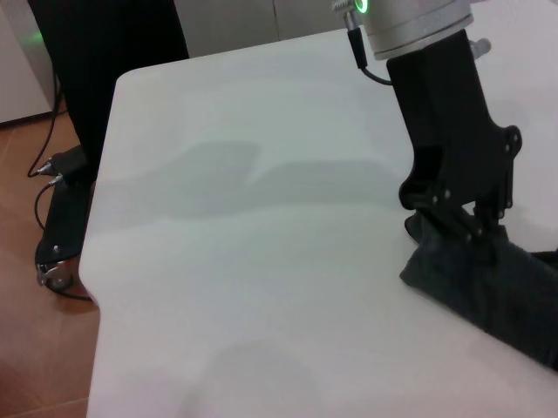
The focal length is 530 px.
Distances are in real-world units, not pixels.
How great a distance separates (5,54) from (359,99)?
208.1cm

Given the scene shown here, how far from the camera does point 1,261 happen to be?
1.719m

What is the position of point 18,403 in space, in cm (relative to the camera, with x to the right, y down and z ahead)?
(-66.1, 48.0, 132.1)

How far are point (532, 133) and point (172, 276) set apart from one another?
1.136ft

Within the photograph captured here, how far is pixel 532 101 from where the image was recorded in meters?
0.529

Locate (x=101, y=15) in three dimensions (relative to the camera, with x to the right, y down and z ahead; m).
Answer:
(-0.493, -0.527, 1.434)

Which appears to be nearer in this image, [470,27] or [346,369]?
[346,369]

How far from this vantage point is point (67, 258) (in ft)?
4.978

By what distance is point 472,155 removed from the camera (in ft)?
1.080

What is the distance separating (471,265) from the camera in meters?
0.353

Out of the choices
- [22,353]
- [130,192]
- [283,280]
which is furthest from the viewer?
[22,353]

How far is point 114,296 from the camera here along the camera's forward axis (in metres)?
0.403

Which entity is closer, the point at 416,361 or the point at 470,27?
the point at 416,361

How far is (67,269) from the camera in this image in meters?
1.531

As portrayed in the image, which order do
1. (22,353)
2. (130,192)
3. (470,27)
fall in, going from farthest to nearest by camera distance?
(22,353), (470,27), (130,192)

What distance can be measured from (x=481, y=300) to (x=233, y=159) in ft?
0.888

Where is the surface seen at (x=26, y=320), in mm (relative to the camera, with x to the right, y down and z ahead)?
(-735, 315, 1518)

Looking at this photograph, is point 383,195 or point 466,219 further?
point 383,195

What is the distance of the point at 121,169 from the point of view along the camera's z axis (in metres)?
0.529

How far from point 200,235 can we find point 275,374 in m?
0.149

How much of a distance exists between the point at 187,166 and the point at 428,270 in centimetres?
26.0

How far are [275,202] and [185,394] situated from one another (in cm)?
18.5

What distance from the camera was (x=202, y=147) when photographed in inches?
21.28
